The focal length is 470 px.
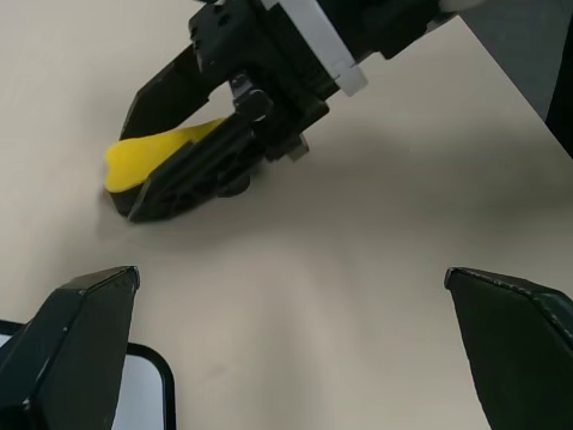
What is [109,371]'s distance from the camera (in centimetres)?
7.9

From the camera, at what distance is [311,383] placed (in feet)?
0.576

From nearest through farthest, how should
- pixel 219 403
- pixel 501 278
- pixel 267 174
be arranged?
pixel 501 278 < pixel 219 403 < pixel 267 174

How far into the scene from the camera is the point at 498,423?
8.4cm

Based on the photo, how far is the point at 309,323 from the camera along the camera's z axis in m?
0.190

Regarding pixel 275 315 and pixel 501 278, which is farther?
pixel 275 315

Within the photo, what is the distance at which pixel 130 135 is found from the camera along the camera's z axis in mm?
217

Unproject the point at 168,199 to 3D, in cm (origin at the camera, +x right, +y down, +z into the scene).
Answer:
(-5.0, -0.6, 19.7)

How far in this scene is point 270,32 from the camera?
17.6 cm

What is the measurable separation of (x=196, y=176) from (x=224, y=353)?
2.84 inches

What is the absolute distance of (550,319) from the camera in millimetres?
72

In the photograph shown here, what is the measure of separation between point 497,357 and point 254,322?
0.118 m

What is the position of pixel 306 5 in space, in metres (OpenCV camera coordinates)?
(0.007, -0.072, 0.167)

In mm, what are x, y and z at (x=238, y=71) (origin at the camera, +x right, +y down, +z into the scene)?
(-19, -55, 184)

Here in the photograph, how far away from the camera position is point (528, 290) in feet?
0.259

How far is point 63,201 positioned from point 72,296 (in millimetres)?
165

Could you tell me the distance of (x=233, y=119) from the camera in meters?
0.186

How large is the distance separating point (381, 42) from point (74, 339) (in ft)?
0.515

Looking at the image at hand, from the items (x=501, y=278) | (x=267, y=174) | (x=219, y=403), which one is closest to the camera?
(x=501, y=278)

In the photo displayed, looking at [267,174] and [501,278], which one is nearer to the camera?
[501,278]

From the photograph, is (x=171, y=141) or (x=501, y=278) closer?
(x=501, y=278)

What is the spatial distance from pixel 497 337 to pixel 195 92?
16.9 centimetres
